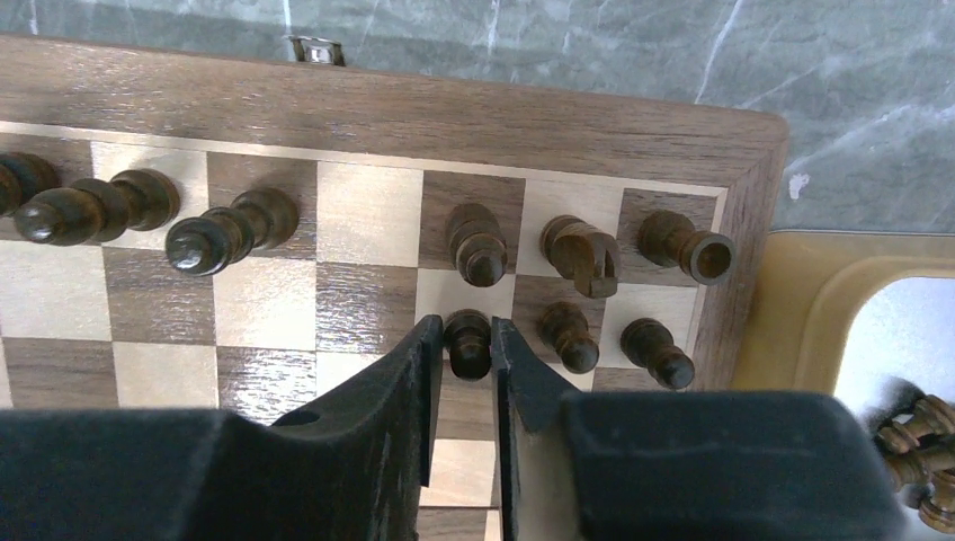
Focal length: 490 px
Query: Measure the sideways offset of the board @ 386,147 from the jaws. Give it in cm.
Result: 2.3 centimetres left
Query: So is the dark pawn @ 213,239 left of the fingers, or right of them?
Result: left
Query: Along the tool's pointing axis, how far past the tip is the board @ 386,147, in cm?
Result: about 3.6 centimetres
